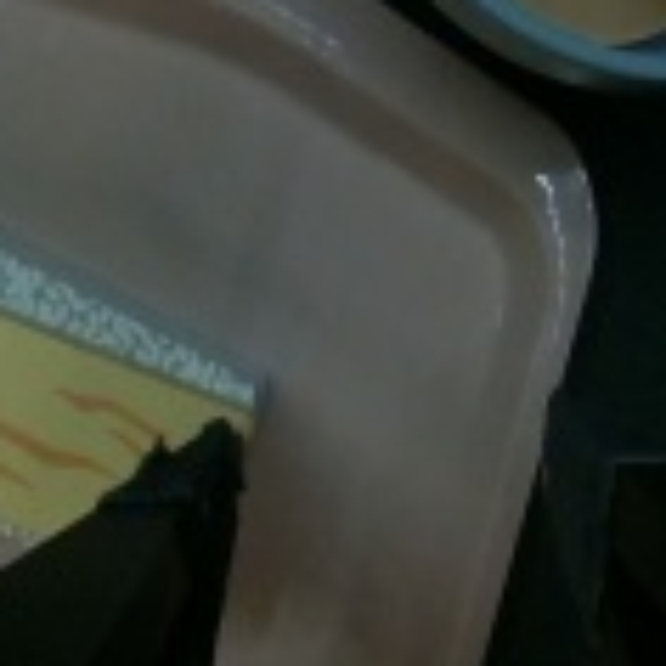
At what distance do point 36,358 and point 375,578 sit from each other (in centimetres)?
7.2

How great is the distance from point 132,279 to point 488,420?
0.074m

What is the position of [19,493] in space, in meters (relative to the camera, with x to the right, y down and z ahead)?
(-0.055, 0.021, 0.156)

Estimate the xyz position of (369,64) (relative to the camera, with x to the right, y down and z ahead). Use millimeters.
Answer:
(7, -38, 166)

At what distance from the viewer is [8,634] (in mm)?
85

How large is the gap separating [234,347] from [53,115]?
50 millimetres

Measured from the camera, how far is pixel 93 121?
0.177 m

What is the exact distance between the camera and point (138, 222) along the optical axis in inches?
6.98

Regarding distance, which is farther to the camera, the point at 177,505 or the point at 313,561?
the point at 313,561

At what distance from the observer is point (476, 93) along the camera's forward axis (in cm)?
16.7

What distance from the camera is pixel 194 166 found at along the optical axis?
176 millimetres

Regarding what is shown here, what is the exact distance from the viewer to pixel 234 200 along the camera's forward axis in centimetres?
17.6

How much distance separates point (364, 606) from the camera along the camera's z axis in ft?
0.585

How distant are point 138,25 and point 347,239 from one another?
52 millimetres

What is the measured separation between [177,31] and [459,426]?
0.080 meters

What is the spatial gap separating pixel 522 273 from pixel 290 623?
70mm

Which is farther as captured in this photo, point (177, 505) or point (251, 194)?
point (251, 194)

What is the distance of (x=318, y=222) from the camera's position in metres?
0.176

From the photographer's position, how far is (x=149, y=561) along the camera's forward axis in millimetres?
99

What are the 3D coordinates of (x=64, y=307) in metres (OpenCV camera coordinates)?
(-0.052, -0.004, 0.172)
